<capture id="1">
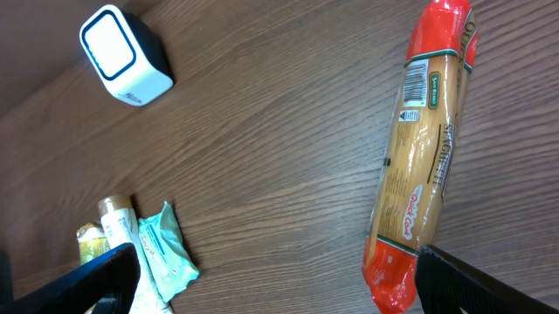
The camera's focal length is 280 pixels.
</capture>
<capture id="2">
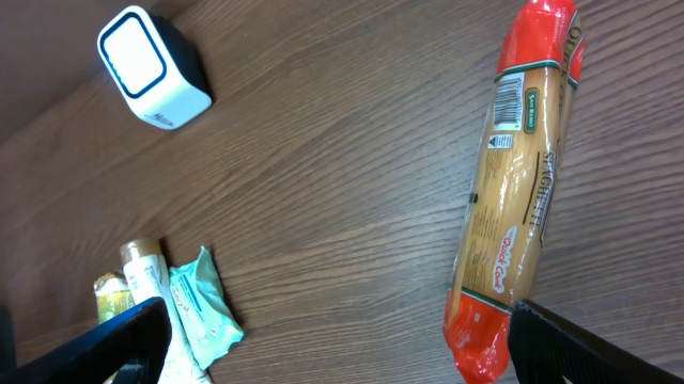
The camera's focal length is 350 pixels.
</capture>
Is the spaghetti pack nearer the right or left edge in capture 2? right
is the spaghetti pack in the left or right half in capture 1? right
